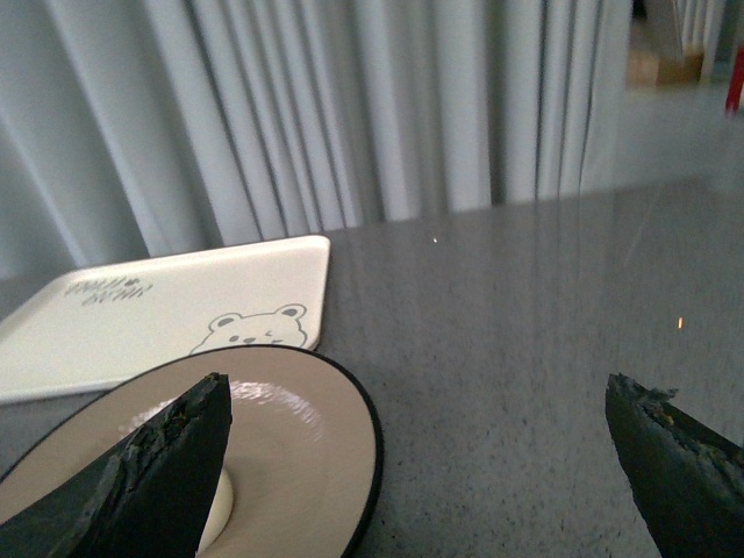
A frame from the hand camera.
From the end effector fingertips to the plate at (303, 456) it is 0.20 meters.
